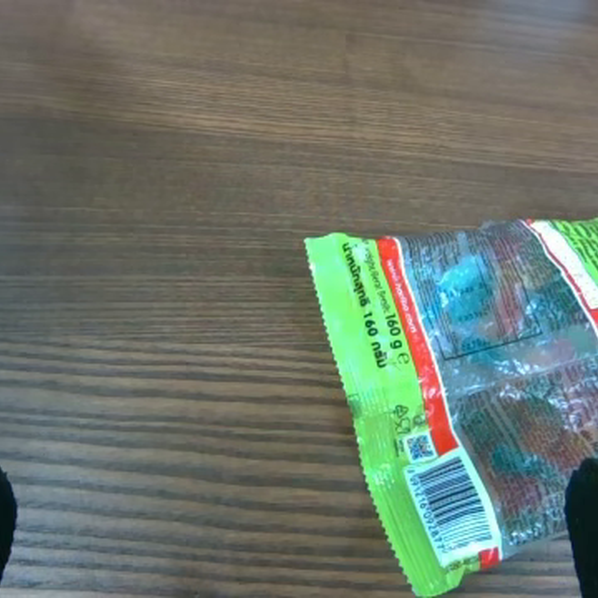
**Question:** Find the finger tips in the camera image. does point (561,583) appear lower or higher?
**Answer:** Lower

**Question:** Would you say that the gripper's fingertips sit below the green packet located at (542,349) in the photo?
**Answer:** Yes

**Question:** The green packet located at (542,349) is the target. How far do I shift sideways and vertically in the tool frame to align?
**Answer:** 9.8cm right, then 3.8cm down

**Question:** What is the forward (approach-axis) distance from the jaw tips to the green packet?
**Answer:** Approx. 11.0cm

